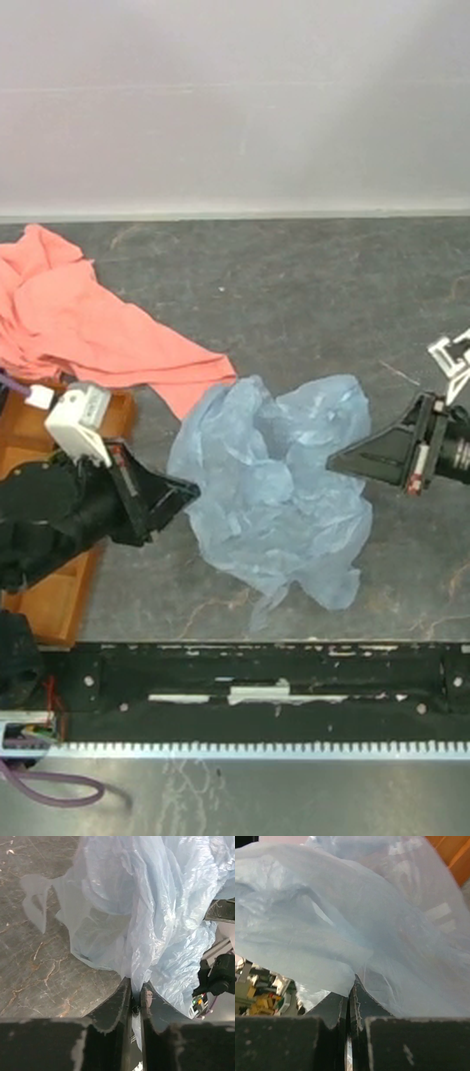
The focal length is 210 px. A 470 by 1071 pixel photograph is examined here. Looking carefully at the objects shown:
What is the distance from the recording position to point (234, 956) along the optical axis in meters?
0.47

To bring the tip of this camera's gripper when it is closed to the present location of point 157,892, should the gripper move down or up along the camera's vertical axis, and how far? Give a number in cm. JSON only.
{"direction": "up", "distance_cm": 5.9}

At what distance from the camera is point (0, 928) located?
1.108ft

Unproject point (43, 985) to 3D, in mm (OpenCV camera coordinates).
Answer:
(-119, 53, 355)

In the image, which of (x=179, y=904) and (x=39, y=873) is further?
(x=39, y=873)

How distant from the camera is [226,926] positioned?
740mm

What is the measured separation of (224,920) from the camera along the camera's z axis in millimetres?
227

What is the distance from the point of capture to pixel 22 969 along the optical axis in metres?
0.34

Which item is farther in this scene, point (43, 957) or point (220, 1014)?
point (220, 1014)

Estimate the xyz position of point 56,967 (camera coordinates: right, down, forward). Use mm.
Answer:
(-103, 24, 373)

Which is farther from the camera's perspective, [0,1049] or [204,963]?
[204,963]

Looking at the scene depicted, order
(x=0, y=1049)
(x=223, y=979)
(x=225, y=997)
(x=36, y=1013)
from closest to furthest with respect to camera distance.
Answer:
(x=0, y=1049) < (x=36, y=1013) < (x=223, y=979) < (x=225, y=997)

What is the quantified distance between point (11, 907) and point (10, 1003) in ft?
0.49

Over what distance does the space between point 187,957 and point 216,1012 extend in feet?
1.73

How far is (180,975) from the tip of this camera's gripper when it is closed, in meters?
0.05

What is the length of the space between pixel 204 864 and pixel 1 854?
1.106 feet

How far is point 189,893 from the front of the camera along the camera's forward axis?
0.16m

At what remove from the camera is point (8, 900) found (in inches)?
13.88

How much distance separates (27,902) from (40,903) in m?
0.02

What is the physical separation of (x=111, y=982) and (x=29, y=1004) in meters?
0.15

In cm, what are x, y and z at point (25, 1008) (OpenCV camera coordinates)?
(-13.8, 8.4, 33.5)

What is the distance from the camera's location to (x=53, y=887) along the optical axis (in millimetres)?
395

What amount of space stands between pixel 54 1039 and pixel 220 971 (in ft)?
1.59

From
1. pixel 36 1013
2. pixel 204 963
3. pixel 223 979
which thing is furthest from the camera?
pixel 204 963

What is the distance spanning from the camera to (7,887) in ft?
1.17

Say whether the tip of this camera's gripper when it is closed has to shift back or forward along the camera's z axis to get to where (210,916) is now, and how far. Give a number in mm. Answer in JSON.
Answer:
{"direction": "forward", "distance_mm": 67}

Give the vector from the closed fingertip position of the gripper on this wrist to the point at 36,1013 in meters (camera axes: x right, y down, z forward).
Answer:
(-0.138, 0.074, 0.193)
